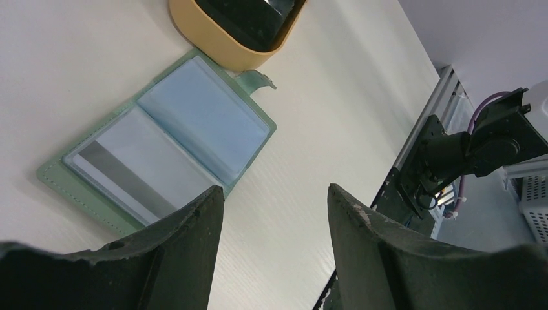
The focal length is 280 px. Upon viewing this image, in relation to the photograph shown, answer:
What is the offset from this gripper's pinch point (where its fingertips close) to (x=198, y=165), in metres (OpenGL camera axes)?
(-0.060, 0.011, -0.067)

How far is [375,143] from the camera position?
379mm

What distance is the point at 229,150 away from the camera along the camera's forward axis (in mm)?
235

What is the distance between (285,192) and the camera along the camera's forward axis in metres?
0.270

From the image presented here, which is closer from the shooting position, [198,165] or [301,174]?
[198,165]

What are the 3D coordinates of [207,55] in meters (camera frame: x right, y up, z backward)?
(-0.063, 0.089, -0.247)

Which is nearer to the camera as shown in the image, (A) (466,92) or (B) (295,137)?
(B) (295,137)

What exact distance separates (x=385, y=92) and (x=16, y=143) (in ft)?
1.387

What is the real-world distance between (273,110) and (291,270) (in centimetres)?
15.4

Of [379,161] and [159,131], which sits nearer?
[159,131]

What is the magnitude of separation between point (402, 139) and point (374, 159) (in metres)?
0.089

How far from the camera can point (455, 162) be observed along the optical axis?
384 millimetres

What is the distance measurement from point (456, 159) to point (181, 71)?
0.367 m

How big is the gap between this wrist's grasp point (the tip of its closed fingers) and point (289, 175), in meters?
0.129

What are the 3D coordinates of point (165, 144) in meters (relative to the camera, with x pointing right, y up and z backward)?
(-0.083, 0.008, -0.203)

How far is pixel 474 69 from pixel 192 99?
0.636m

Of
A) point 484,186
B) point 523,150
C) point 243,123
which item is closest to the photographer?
point 243,123

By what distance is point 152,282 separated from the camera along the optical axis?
0.064 metres

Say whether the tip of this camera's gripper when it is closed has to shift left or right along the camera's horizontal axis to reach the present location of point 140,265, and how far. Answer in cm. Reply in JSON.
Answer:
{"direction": "left", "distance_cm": 2.8}

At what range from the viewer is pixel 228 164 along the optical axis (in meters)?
0.231

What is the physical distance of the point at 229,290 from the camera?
0.711 feet

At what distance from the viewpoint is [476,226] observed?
0.502 metres

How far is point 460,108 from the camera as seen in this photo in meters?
0.589

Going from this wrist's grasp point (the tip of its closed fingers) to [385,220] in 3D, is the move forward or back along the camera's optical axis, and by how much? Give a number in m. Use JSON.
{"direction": "back", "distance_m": 0.054}

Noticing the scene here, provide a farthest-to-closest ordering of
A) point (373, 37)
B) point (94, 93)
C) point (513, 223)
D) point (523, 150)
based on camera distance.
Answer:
point (513, 223)
point (373, 37)
point (523, 150)
point (94, 93)

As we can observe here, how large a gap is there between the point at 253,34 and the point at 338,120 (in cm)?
14.7

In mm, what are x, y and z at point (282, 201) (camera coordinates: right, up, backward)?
(4, -43, -266)
